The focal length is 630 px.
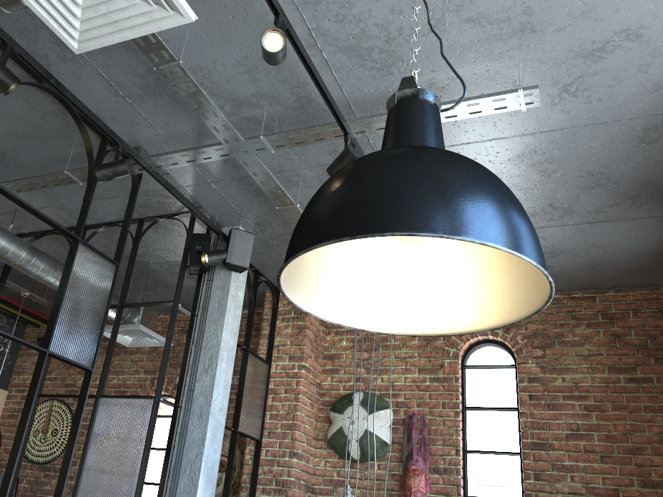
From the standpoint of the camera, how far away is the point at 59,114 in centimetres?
326

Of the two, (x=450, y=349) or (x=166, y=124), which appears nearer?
(x=166, y=124)

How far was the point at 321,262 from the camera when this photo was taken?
145 centimetres

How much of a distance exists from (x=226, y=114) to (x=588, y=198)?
81.8 inches

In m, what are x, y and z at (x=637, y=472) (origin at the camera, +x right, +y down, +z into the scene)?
(1.94, 1.42, 4.23)

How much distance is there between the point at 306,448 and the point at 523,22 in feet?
11.5

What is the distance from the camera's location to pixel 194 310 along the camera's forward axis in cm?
412

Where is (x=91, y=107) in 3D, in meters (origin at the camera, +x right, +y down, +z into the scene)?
(-1.26, -0.74, 3.18)

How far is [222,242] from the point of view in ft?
14.1

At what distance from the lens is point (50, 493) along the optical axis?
5.69m

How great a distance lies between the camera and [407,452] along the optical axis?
4702 millimetres

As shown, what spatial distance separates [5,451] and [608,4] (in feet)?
20.8

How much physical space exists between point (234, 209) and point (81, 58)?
1.49m

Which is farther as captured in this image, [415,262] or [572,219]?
[572,219]

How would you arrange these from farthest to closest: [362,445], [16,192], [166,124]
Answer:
[362,445] > [16,192] > [166,124]

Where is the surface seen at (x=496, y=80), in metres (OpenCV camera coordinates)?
(0.72, -0.74, 2.83)

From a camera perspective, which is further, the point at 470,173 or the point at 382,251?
the point at 382,251

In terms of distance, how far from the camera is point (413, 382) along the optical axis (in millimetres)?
4976

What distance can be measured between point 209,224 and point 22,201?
4.33 feet

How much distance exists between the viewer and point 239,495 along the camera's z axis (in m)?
4.69

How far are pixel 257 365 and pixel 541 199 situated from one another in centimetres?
242

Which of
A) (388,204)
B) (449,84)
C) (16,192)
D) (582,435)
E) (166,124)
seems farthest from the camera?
(582,435)

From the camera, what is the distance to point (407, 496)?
178 inches
